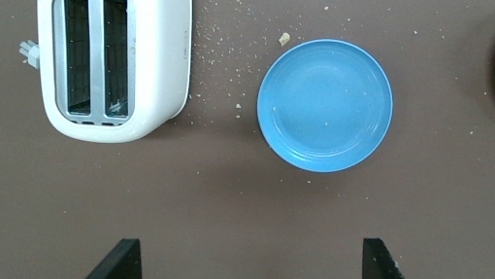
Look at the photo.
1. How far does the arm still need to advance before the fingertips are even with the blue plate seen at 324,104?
Close to 40.8 centimeters.
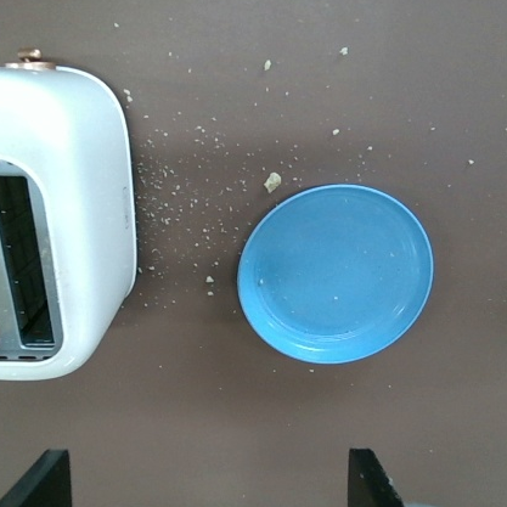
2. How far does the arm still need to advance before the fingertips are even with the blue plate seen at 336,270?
Close to 33.5 centimeters.
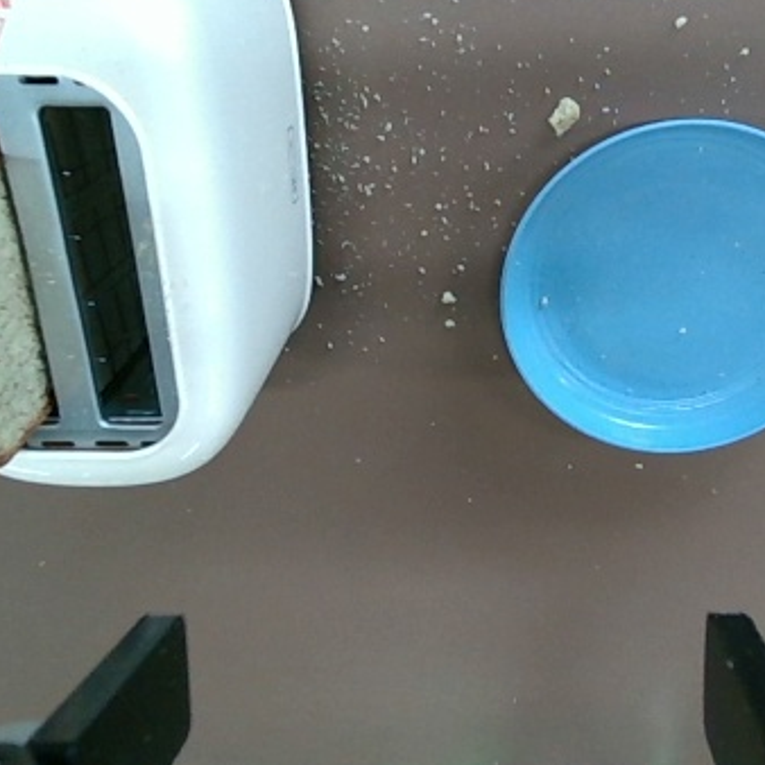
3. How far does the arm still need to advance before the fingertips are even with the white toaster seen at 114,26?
Close to 13.7 centimeters.
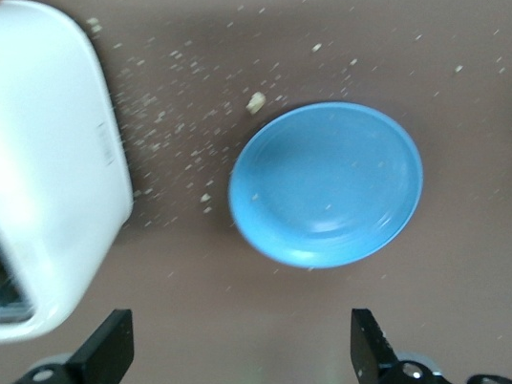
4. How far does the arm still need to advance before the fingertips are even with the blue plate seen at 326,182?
Close to 23.8 centimeters.
